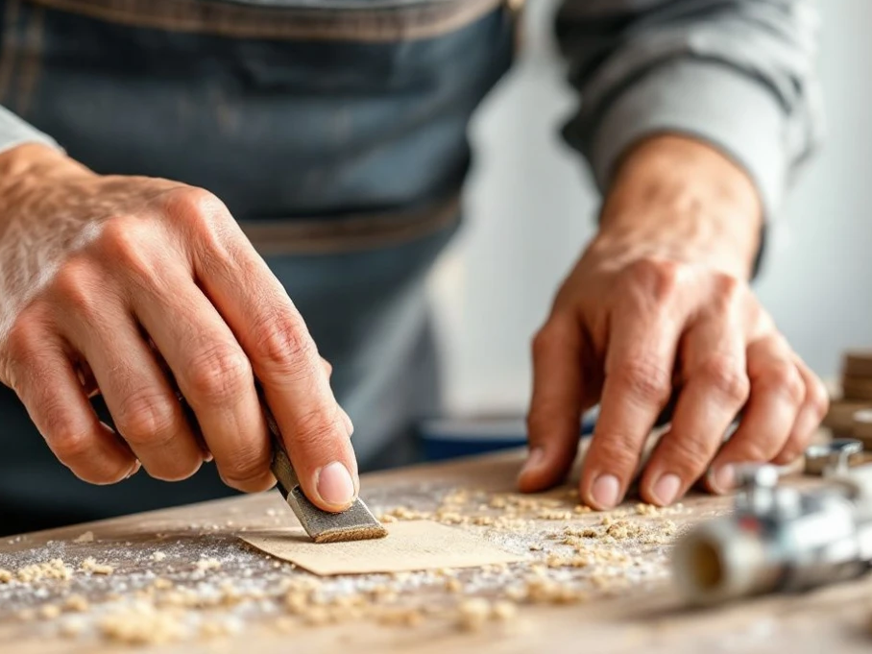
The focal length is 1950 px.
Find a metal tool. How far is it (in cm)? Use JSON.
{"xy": [305, 508], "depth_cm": 66.3}
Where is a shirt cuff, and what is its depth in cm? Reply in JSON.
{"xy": [699, 118], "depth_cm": 90.3}
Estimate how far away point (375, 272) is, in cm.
98.2
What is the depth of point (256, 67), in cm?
89.9
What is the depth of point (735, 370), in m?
0.75
